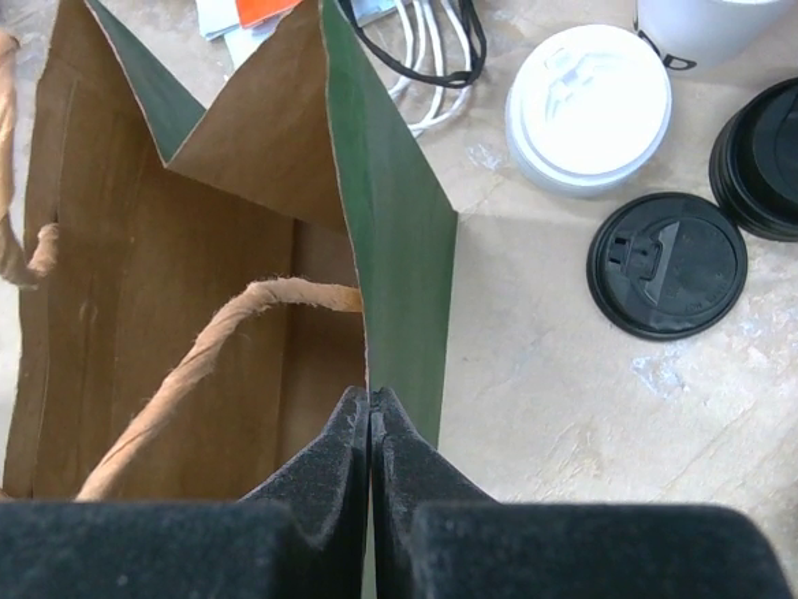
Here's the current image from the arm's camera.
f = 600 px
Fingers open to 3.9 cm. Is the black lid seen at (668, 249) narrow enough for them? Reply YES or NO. NO.
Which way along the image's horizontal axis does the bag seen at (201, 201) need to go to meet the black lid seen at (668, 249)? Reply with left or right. Right.
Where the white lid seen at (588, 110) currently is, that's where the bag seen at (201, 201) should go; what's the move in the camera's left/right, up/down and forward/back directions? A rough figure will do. 18 cm right, 8 cm up and 12 cm forward.
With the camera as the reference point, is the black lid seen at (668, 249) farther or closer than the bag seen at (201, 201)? Farther.
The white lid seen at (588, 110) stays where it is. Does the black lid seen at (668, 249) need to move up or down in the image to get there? Up.
